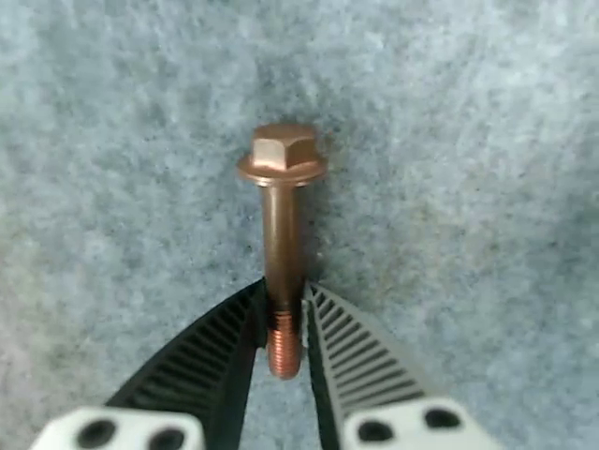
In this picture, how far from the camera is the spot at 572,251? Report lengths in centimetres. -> 11.2 centimetres
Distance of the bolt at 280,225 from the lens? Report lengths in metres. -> 0.100 metres
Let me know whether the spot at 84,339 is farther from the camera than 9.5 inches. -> no
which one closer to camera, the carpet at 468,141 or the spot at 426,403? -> the spot at 426,403
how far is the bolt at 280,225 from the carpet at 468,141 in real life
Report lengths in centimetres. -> 4.9 centimetres
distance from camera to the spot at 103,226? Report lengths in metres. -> 0.110 metres
